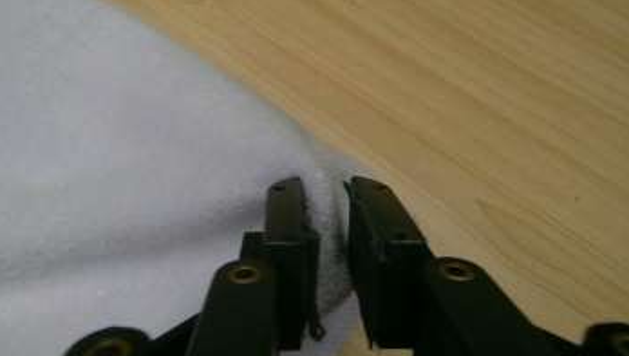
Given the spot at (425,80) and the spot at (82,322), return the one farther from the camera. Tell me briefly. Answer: Probably the spot at (425,80).
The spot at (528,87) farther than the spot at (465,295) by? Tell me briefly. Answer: The spot at (528,87) is 12.9 cm farther back.
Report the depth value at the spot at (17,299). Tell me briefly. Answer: Roughly 11.7 cm from the viewpoint.
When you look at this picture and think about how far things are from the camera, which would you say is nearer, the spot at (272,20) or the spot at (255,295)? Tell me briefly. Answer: The spot at (255,295), by the look of it.
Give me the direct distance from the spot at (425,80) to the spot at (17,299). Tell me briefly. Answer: I get 18.3 cm.
